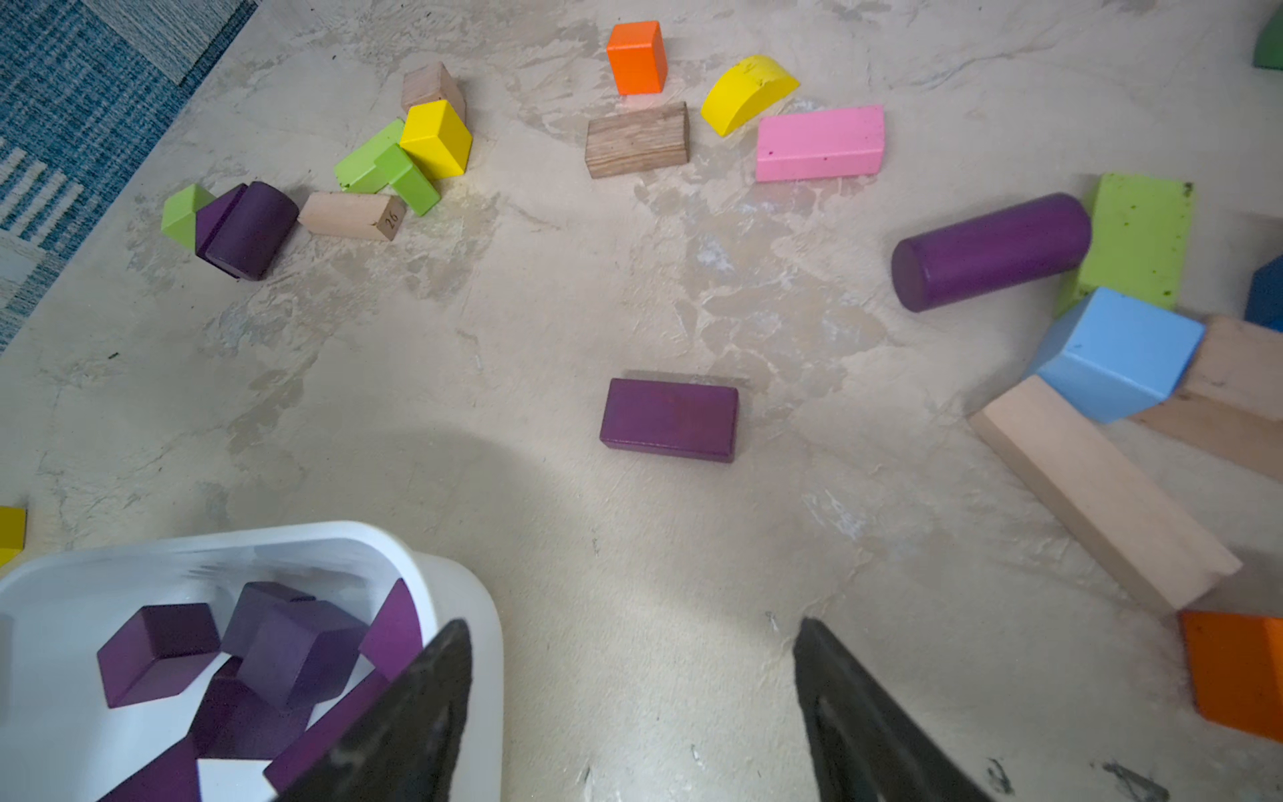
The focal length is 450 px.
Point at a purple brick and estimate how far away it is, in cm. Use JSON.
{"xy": [670, 419], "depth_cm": 19.9}
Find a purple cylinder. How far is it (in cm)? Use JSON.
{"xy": [1013, 246], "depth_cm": 17.5}
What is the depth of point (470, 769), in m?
0.148
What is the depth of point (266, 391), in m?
0.287
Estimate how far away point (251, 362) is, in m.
0.300
